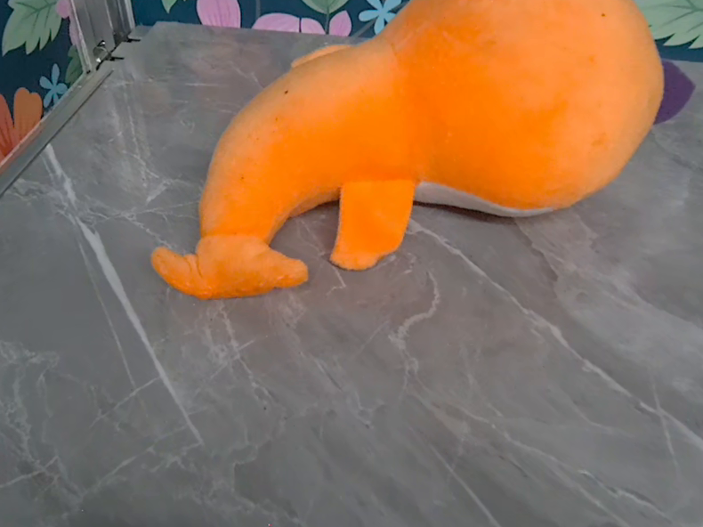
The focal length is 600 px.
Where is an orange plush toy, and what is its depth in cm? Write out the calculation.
Location: (491, 108)
Edges: (207, 179), (653, 40)
Apparent size = √((653 − 207)² + (179 − 40)²) = 467 px
Physical size ≈ 18.2 cm
Distance from the camera = focal length × physical size / apparent size = 600 × 18.2 / 467 = 23.4 cm
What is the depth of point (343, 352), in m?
0.231
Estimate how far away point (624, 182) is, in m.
0.297
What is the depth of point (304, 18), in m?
0.452
